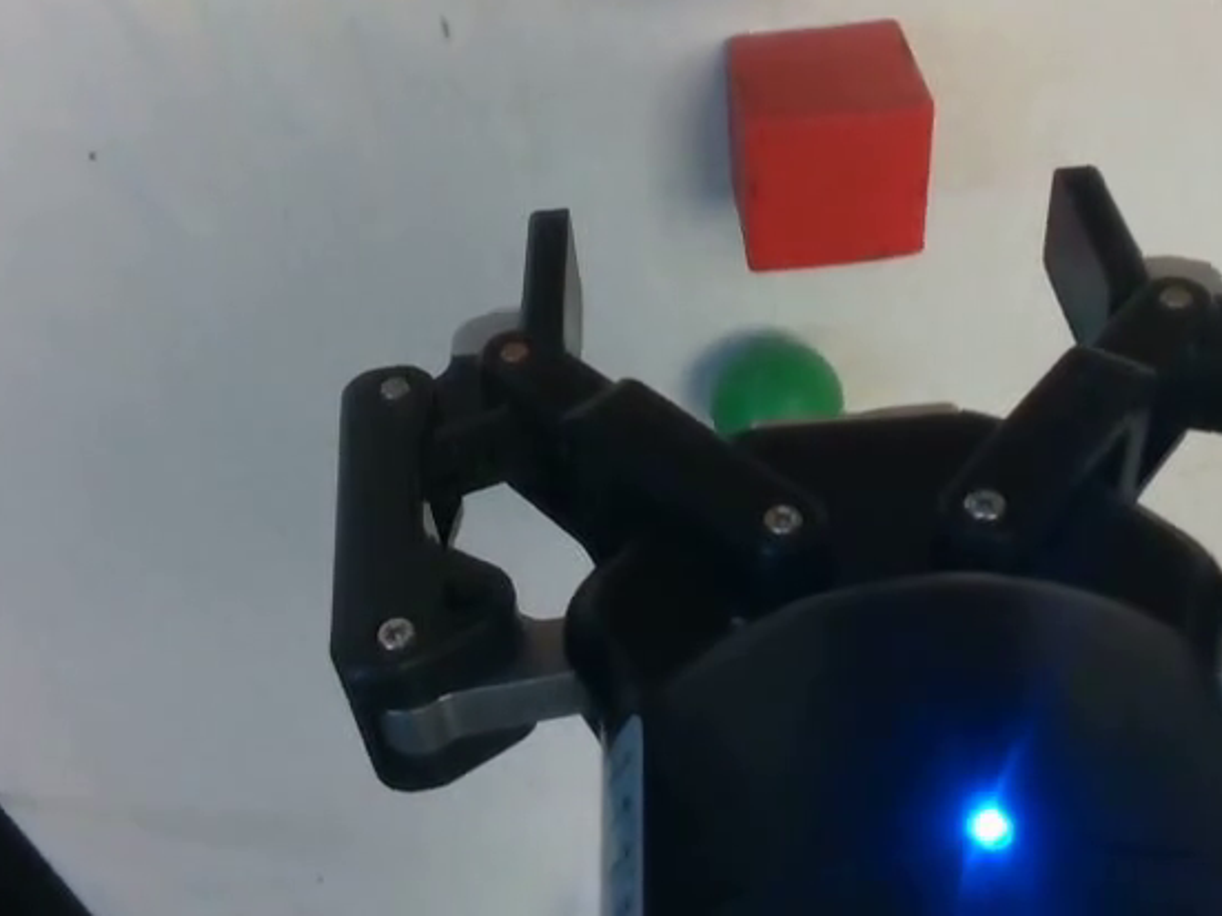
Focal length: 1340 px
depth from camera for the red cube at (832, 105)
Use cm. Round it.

The depth of the red cube at (832, 105) is 35 centimetres.

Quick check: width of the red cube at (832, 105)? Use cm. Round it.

The width of the red cube at (832, 105) is 5 centimetres.

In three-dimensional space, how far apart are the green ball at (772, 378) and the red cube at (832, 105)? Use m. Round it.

The segment joining the green ball at (772, 378) and the red cube at (832, 105) has a length of 0.11 metres.

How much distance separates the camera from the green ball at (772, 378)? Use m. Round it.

In camera coordinates, the green ball at (772, 378) has a depth of 0.44 metres.

